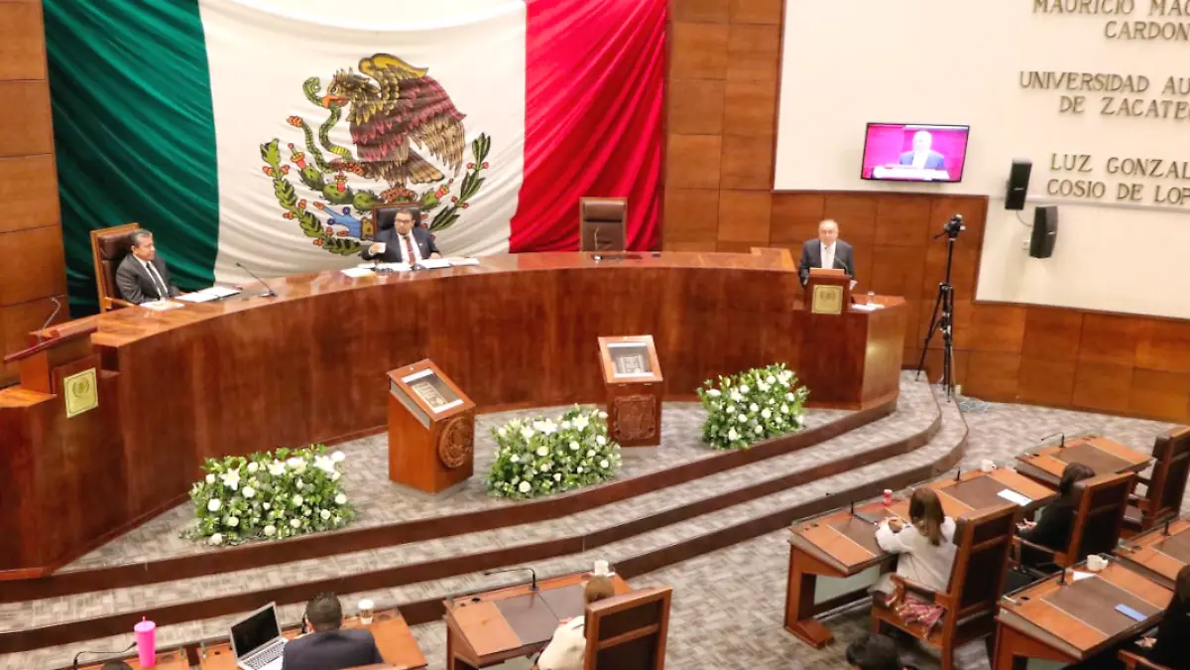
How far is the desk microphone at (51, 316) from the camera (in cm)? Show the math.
Edge pixels: (55, 296), (44, 330)
True size across the line of sight ~ 23.1 cm
Apparent size = sqrt((55 - 44)**2 + (330 - 296)**2) = 36 px
Focal length ~ 1090 px
Distance from the camera = focal length * true size / apparent size = 1090 * 23.1 / 36 = 699.4 cm
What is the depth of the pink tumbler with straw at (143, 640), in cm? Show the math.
Edge pixels: (145, 618), (145, 668)
True size across the line of sight ~ 18.8 cm
Apparent size = 668 - 618 = 50 px
Distance from the camera = focal length * true size / apparent size = 1090 * 18.8 / 50 = 409.8 cm
